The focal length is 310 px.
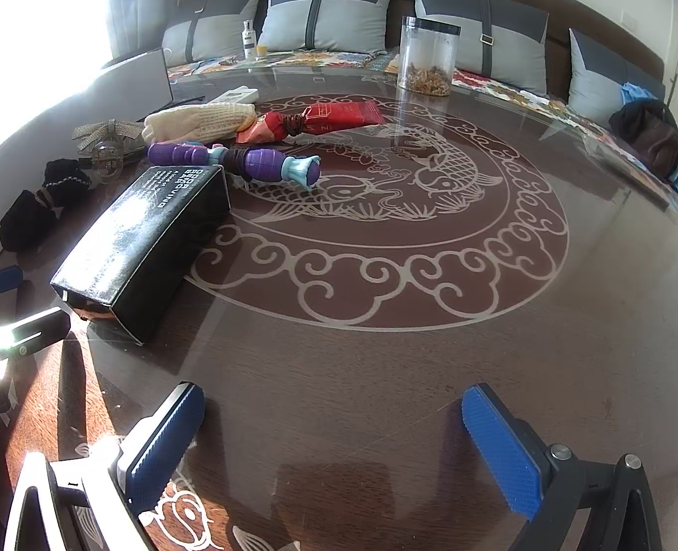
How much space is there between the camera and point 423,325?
132 millimetres

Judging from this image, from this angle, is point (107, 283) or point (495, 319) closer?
point (107, 283)

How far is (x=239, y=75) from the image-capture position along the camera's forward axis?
459 millimetres

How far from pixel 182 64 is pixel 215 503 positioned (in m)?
1.671

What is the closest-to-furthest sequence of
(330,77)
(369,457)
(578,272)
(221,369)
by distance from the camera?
(369,457)
(221,369)
(578,272)
(330,77)

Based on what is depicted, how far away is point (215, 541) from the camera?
7.0cm

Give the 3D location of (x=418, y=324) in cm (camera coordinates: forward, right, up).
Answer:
(13.2, 3.6, -2.1)

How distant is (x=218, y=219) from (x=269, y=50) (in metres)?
1.247

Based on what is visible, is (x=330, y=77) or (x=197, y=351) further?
(x=330, y=77)

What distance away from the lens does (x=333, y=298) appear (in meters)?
0.140

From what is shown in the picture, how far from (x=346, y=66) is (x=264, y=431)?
933 mm

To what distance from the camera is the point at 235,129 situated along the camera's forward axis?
9.27 inches

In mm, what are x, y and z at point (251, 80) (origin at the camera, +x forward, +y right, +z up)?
(422, -142, 331)

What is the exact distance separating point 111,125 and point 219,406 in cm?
27.9

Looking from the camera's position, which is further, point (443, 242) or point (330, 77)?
point (330, 77)

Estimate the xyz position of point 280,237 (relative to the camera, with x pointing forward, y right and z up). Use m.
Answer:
(0.166, -0.032, 0.021)

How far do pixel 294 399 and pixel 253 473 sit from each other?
33mm

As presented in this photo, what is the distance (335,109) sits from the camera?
0.735 ft

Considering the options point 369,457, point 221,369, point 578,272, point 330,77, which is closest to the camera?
point 369,457

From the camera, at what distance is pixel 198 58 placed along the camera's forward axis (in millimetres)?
1061

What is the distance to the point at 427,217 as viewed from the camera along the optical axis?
0.180 metres

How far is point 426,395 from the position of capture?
0.365 ft

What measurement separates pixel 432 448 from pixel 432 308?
2.51 inches
